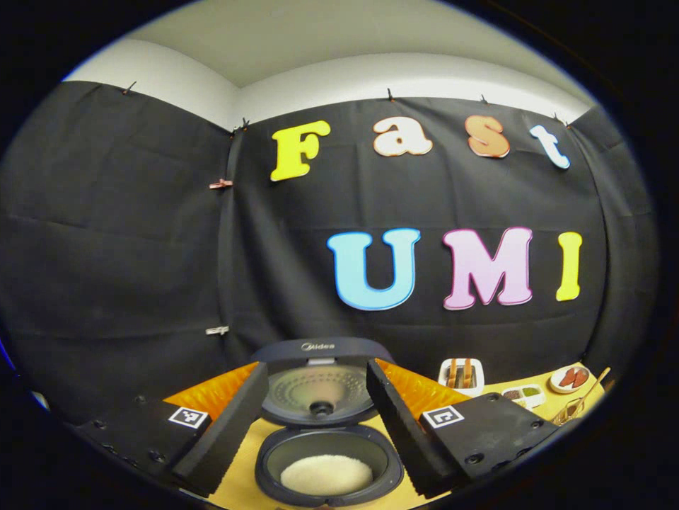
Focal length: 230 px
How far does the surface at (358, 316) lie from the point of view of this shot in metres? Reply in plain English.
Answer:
I'd estimate 0.756 metres.
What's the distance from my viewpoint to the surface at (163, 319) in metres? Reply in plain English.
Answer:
That's 0.592 metres.
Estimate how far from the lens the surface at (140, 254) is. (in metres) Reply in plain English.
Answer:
0.546 metres or so.
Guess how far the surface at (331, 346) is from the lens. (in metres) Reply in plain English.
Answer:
Estimated at 0.236 metres.
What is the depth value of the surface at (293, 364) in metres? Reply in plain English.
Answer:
I'd estimate 0.223 metres.
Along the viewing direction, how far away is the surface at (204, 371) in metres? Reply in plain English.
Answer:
Looks like 0.695 metres.
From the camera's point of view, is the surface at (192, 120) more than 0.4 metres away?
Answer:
Yes
